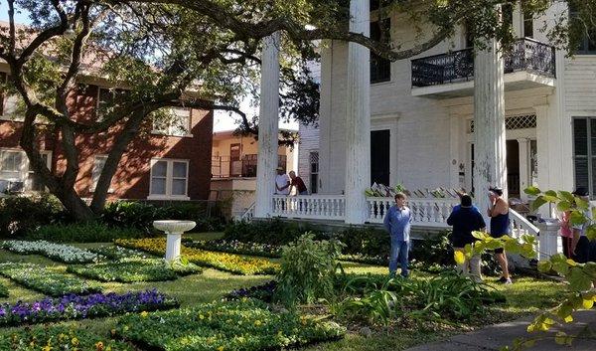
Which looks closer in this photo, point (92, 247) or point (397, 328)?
point (397, 328)

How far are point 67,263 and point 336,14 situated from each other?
10368mm

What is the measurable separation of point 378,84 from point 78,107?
597 inches

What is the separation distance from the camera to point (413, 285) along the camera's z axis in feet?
25.7

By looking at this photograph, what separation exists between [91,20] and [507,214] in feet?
50.7

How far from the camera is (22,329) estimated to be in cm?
586

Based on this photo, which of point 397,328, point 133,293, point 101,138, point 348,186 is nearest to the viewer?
point 397,328

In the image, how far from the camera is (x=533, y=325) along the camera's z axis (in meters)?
2.74

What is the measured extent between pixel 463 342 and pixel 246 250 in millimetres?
9401

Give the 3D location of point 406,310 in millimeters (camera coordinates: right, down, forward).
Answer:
(1510, 1875, 7203)

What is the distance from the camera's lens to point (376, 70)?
65.8 feet

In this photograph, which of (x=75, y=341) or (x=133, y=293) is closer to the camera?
(x=75, y=341)

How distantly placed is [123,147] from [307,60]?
29.8 ft

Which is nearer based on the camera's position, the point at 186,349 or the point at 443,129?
the point at 186,349

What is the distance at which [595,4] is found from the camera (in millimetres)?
11680

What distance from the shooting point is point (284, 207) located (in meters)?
17.5

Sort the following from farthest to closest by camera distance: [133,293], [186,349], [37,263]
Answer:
[37,263]
[133,293]
[186,349]

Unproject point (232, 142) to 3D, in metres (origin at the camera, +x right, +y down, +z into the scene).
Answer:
(-5.33, -2.68, 42.50)

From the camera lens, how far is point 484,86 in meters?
13.1

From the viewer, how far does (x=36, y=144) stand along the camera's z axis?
20.0 metres

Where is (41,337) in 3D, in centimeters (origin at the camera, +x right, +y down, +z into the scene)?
(-261, 164, 527)

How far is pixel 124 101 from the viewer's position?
20156 millimetres

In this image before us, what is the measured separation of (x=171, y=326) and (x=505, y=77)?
12.3 metres
